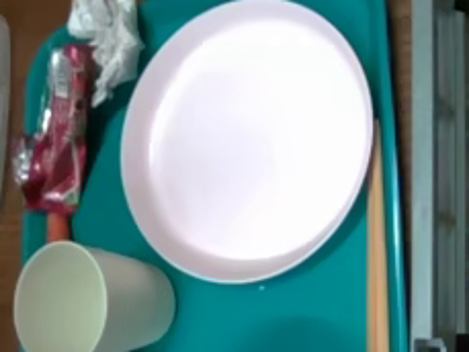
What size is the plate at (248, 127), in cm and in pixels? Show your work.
Real size ≈ 18.5 cm
Edges: (246, 1), (246, 281)
Apparent size = 281 - 1 = 280 px
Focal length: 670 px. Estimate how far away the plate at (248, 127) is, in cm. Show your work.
Distance from the camera = focal length * real size / apparent size = 670 * 18.5 / 280 = 44.3 cm
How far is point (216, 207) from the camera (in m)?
0.457
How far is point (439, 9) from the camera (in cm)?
30.7
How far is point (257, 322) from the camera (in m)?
0.435
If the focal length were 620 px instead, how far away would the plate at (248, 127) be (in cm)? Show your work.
Distance from the camera = focal length * real size / apparent size = 620 * 18.5 / 280 = 41.0 cm
